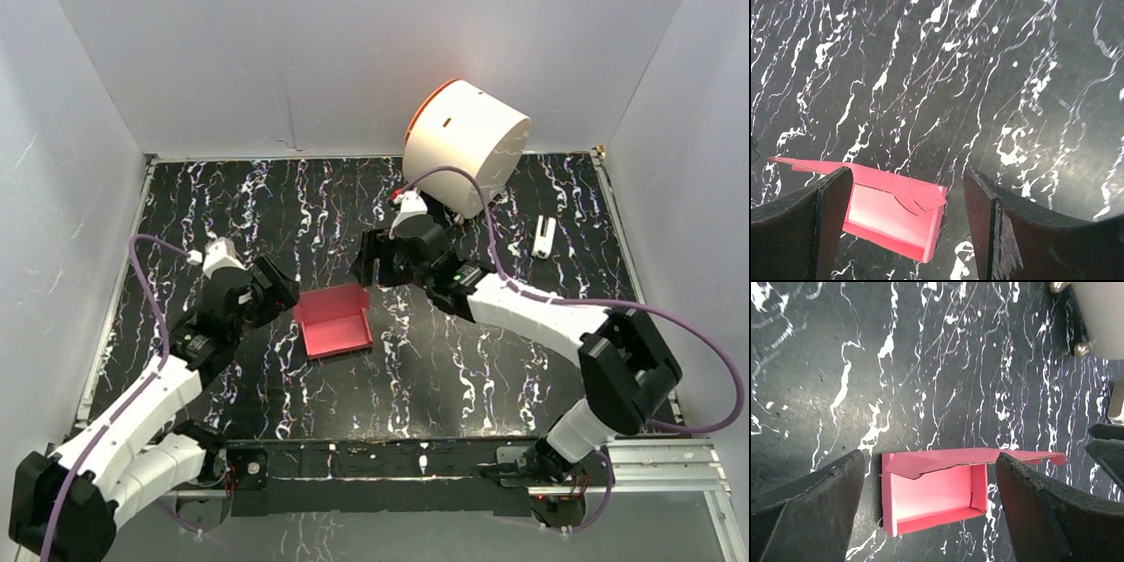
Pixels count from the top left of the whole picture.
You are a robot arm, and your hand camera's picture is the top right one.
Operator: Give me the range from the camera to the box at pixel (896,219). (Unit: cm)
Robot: About 30.3cm
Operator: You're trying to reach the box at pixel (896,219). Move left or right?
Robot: Left
